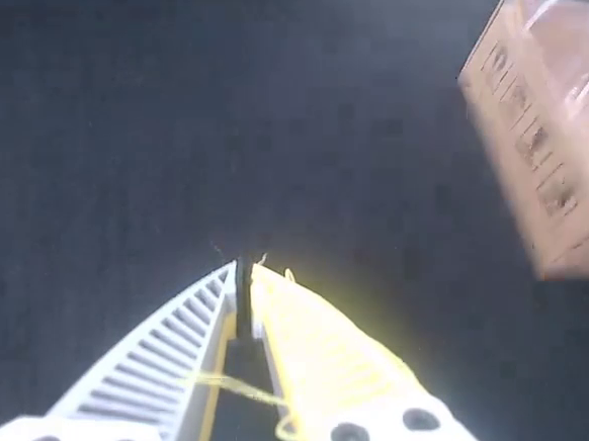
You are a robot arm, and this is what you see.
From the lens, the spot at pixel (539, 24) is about 27.3 cm away.
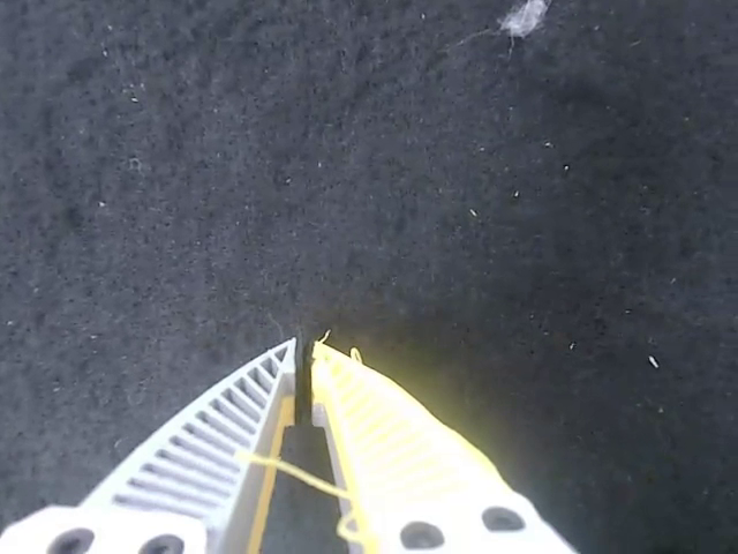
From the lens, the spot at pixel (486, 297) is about 13.9 cm away.
